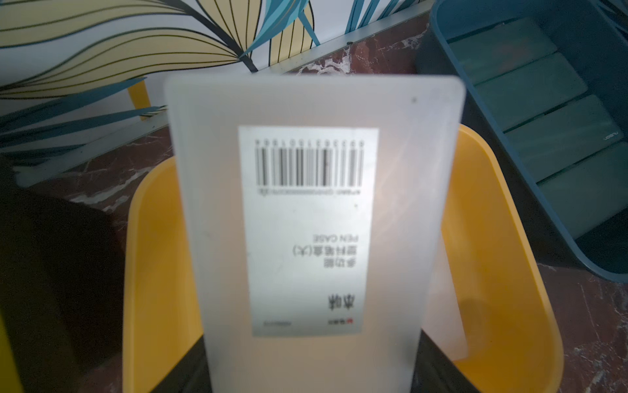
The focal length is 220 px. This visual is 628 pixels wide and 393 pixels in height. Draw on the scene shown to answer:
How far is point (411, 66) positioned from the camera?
338mm

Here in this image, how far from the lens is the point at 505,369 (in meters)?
0.21

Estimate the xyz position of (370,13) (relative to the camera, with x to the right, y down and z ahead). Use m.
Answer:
(0.093, -0.280, 0.361)

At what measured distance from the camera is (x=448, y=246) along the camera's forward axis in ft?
0.87

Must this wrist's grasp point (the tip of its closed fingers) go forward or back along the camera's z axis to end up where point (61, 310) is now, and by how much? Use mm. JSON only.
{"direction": "forward", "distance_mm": 46}

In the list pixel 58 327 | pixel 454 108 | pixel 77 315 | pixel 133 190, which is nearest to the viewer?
pixel 454 108

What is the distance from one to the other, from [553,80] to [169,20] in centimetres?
49.9

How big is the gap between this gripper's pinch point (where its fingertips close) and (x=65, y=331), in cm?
16.2

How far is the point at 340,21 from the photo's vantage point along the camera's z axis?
0.34 m

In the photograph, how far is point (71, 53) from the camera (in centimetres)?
20.7

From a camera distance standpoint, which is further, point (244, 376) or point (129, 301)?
point (129, 301)

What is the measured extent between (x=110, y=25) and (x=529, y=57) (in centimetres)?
52.2

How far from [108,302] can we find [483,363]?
0.35 meters

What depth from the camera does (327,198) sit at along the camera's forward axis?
56 millimetres

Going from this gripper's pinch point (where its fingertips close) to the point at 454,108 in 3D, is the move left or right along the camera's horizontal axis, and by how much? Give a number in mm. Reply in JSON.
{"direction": "right", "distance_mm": 34}

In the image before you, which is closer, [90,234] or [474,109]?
[90,234]

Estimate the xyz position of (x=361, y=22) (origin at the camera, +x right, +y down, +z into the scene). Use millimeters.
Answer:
(82, -272, 368)

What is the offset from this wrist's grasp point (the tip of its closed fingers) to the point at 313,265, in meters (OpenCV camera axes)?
(0.000, -0.033, -0.036)

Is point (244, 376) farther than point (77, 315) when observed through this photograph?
No

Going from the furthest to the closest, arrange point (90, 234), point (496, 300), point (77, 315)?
point (496, 300)
point (90, 234)
point (77, 315)

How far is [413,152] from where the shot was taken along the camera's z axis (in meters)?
0.06

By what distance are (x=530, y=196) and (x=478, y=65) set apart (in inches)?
7.64

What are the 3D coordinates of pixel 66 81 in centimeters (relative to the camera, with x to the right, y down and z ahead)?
(-25.1, -10.8, 22.3)

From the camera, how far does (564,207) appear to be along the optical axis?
0.27m

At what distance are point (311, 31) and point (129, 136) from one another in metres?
0.29

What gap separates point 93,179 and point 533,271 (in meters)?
0.47

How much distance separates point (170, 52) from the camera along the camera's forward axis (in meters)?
0.25
